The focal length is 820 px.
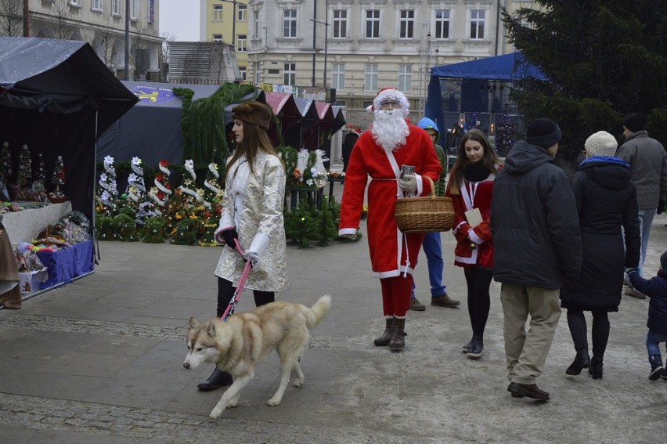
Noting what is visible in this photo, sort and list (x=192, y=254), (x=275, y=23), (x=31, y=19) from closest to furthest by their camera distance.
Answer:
(x=192, y=254) < (x=31, y=19) < (x=275, y=23)

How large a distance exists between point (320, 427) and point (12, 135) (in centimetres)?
580

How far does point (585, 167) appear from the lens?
589 centimetres

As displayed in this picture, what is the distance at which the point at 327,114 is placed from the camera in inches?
927

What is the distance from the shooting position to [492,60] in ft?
66.1

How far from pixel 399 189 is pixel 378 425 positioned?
2.09m

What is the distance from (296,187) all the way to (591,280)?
23.6 ft

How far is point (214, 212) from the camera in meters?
11.9

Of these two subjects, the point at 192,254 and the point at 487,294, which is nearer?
the point at 487,294

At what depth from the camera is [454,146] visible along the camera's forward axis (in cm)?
2755

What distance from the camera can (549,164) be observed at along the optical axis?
532 cm

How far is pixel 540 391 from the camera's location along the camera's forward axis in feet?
17.6

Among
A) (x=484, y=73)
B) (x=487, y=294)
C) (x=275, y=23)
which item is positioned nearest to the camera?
(x=487, y=294)

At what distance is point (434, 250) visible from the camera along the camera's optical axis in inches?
324

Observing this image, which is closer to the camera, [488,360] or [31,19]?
[488,360]

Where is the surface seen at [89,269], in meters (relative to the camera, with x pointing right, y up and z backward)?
(-2.70, -0.53, -9.11)

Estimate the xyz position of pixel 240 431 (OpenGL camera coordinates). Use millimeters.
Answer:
(-538, -1211, -4773)

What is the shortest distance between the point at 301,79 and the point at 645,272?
196 feet

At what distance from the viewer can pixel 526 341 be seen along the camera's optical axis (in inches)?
214

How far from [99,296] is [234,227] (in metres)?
3.18

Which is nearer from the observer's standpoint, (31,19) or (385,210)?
(385,210)

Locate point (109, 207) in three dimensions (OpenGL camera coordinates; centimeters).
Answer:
(-338, 22, -1245)

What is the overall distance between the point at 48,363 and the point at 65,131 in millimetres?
3756
